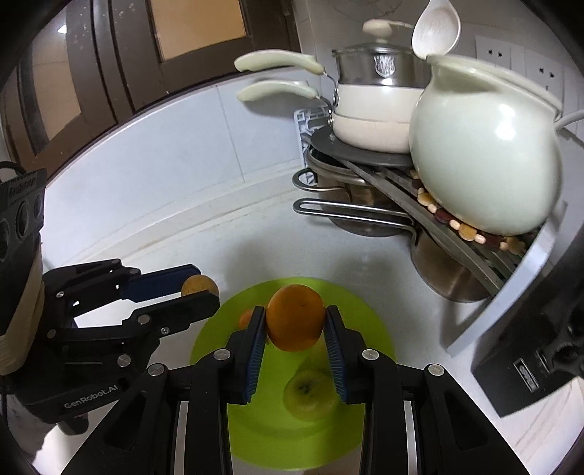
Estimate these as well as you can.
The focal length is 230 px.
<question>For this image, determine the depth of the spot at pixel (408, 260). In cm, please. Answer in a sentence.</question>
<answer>I'd say 29.2 cm.</answer>
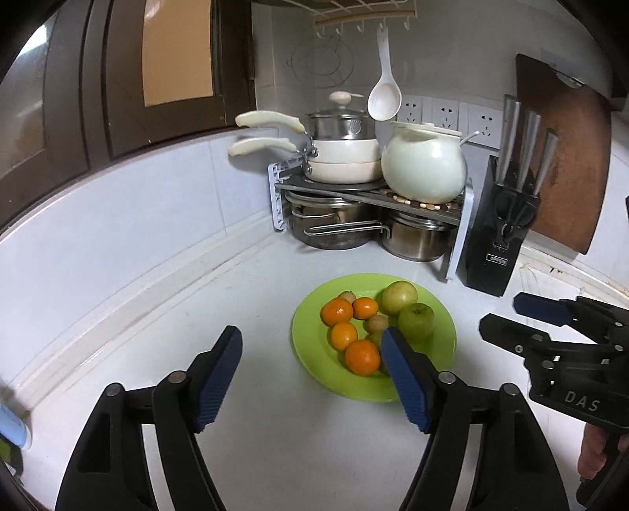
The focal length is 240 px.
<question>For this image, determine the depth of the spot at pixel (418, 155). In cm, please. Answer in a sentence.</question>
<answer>I'd say 30.6 cm.</answer>
